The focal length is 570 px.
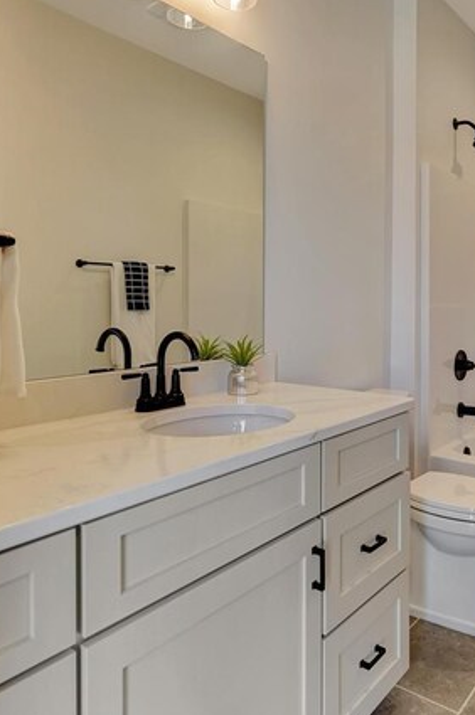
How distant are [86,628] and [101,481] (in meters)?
0.20

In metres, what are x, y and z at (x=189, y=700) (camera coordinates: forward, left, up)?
(1.05, 0.07, -0.57)

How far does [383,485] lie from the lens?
1512 mm

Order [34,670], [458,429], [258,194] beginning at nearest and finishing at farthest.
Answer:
[34,670] < [258,194] < [458,429]

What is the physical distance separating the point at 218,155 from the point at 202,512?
42.5 inches

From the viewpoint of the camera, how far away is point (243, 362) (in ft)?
5.59

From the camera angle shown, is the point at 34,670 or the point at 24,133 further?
the point at 24,133

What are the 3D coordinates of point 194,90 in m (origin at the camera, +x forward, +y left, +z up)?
(1.58, 0.11, 0.78)

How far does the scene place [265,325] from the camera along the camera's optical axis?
184 centimetres

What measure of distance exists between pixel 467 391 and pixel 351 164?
137 cm

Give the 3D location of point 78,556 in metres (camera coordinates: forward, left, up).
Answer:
(0.85, 0.21, -0.26)

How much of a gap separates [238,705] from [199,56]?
5.18ft

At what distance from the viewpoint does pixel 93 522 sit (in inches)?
33.9

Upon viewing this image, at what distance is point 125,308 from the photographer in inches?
58.8

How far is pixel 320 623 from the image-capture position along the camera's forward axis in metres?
1.33

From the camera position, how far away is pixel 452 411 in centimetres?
265

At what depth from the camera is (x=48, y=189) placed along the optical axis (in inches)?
51.5

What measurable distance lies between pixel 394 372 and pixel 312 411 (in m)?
1.07

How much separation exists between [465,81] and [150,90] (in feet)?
6.79

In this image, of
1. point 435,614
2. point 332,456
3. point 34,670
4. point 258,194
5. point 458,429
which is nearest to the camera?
point 34,670

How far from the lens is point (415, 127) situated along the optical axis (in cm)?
228

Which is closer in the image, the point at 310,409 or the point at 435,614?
the point at 310,409
